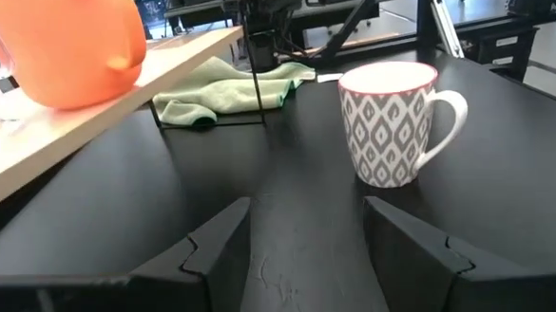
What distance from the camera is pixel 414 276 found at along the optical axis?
72mm

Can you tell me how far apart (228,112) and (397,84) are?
0.356 metres

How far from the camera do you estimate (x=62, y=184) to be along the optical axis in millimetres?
454

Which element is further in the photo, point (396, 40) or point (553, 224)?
point (396, 40)

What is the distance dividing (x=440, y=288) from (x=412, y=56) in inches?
26.34

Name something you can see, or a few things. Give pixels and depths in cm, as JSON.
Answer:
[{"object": "white mug", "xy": [393, 123], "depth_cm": 25.9}]

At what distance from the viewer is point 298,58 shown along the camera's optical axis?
0.716m

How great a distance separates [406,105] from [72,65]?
24.2 cm

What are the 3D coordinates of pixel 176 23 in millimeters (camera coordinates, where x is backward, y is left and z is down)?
(-1167, 384, -504)

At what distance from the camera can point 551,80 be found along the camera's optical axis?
2363 mm

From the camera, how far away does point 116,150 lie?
51.9 cm

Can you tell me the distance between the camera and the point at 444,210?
27.0 centimetres

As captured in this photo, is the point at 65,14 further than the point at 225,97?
No

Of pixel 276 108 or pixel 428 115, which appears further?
pixel 276 108

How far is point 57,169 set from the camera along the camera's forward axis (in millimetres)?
502

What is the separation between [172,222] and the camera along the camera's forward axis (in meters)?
0.332

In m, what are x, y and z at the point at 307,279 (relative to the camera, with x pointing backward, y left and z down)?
(-0.236, -0.023, 0.095)

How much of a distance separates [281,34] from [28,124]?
551 millimetres
